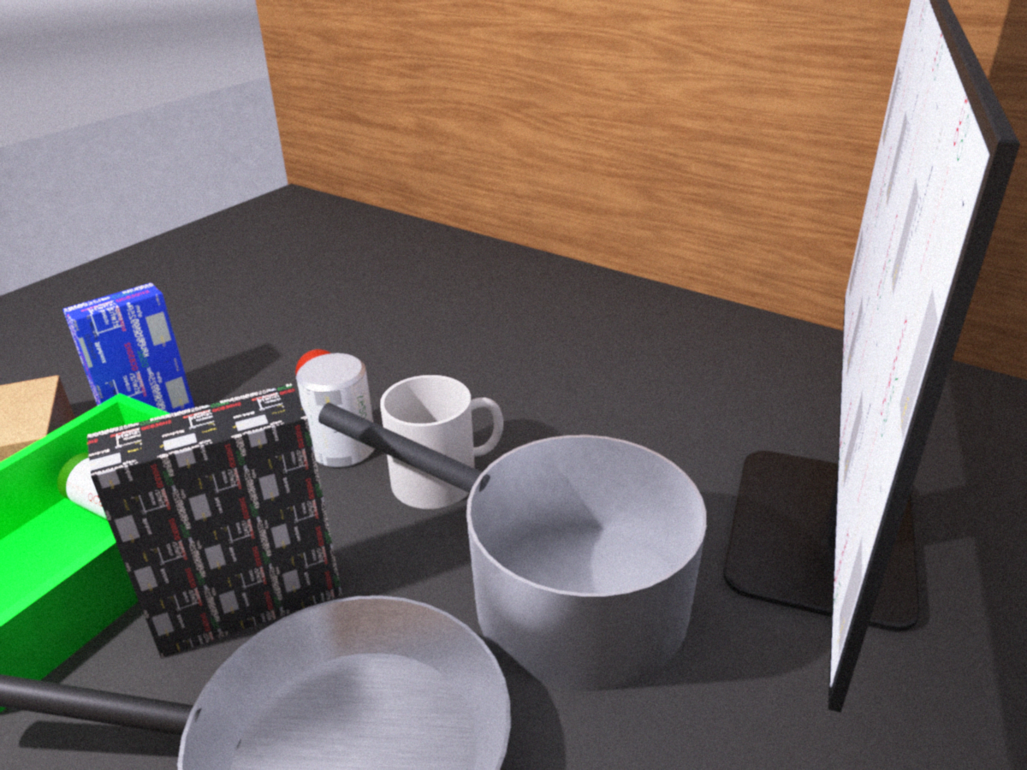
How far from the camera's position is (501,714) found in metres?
0.619

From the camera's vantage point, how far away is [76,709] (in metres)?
0.612

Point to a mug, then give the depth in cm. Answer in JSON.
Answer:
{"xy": [439, 436], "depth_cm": 82.3}

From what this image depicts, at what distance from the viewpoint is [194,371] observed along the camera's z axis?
1109 millimetres

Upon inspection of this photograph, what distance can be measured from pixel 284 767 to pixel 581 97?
981mm

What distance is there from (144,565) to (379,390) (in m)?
0.440

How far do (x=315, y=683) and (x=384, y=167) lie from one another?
1079mm

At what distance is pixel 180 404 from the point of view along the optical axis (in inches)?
39.29

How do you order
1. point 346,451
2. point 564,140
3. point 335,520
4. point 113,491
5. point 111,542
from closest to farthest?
point 113,491 < point 111,542 < point 335,520 < point 346,451 < point 564,140

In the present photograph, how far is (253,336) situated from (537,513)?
0.575 meters

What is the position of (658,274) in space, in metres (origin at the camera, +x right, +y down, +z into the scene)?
(0.228, -0.174, 1.300)

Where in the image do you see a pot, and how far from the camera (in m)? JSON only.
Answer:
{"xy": [571, 544], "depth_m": 0.816}

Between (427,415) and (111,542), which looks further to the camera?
(427,415)

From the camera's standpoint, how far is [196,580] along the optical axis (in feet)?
2.269

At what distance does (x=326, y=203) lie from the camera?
1623mm

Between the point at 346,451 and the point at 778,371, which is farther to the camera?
the point at 778,371

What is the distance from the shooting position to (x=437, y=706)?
666 millimetres

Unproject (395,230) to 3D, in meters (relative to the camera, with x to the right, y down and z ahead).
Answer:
(-0.213, -0.280, 1.501)

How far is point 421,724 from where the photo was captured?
2.143 feet
